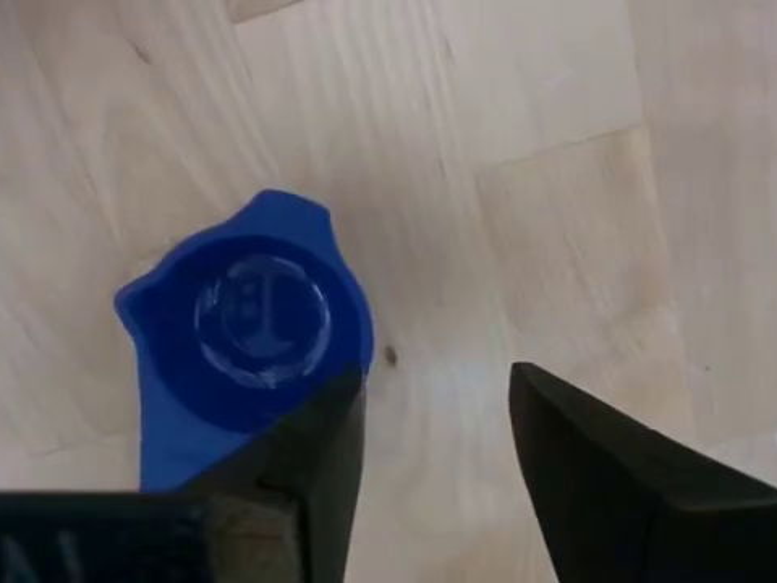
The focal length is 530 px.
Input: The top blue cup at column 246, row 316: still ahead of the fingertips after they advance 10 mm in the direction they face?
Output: yes
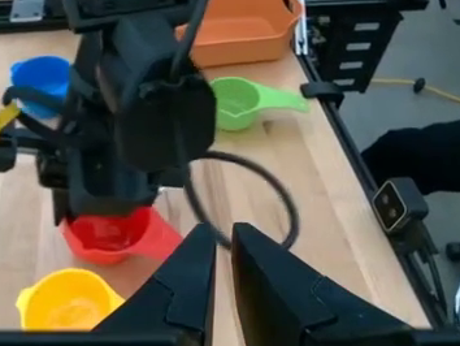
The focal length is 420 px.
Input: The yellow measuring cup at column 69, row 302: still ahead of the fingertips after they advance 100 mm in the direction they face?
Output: yes
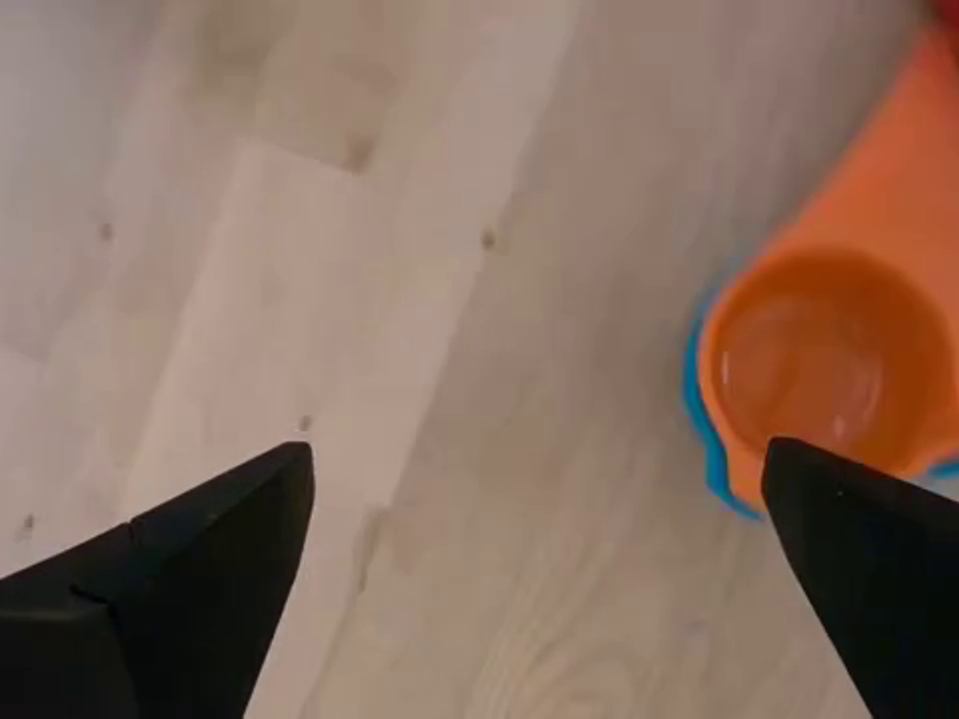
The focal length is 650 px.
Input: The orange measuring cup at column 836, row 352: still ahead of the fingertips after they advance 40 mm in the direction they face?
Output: yes
